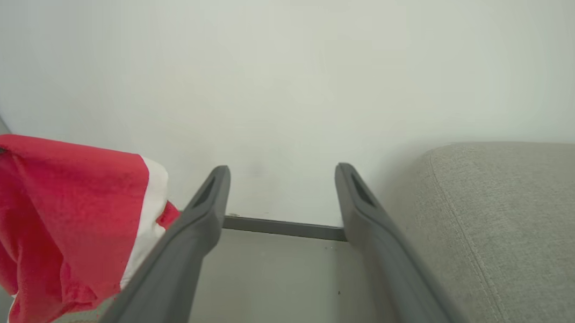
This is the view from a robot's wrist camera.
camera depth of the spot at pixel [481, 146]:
36.3 centimetres.
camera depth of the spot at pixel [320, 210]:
58.8 centimetres.
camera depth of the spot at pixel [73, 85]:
47.6 centimetres.
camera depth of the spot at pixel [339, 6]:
35.2 centimetres.
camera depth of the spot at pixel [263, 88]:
43.6 centimetres.
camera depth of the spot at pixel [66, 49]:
43.3 centimetres.
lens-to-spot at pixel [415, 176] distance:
37.1 centimetres.
